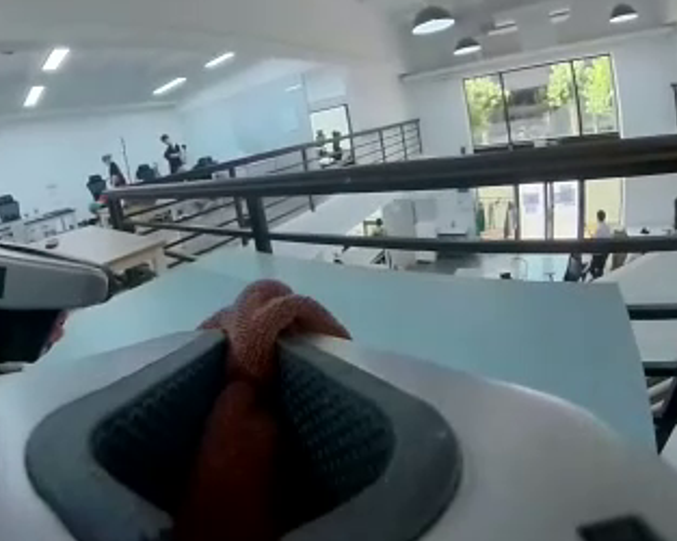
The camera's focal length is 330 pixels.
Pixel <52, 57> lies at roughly 2.46m from the camera.
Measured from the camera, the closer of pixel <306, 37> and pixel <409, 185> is pixel <409, 185>.
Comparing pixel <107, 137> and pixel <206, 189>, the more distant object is pixel <107, 137>.
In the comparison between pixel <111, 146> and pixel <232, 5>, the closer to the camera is pixel <232, 5>.
